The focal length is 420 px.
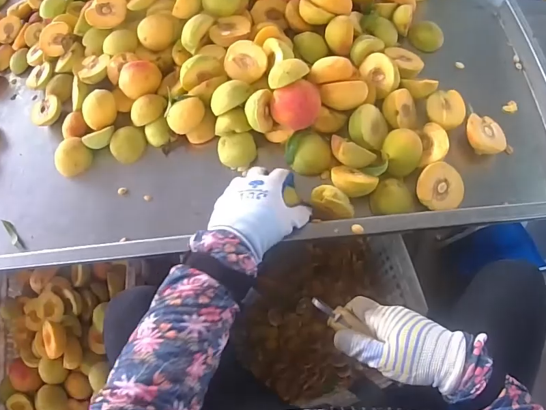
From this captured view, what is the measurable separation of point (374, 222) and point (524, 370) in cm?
27.2

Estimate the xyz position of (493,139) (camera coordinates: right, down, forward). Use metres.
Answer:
(0.324, -0.102, 0.551)

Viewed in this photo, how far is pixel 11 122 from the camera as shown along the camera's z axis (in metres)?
0.696

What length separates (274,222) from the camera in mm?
459

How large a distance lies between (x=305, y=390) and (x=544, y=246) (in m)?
0.630

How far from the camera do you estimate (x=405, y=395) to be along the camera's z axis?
47.9 cm

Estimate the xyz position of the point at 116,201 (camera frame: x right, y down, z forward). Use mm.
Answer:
(-234, -8, 599)

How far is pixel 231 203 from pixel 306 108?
0.171 m

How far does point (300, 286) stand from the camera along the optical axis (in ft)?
2.958

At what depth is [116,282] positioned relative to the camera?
747 mm

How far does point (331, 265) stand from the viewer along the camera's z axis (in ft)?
3.021

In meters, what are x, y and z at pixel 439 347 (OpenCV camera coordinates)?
(0.157, 0.129, 0.352)

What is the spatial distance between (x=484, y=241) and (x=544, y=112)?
276 millimetres

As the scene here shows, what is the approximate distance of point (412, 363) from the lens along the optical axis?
35.1 centimetres

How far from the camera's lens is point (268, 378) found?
2.744ft

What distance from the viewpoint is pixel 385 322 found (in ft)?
1.261
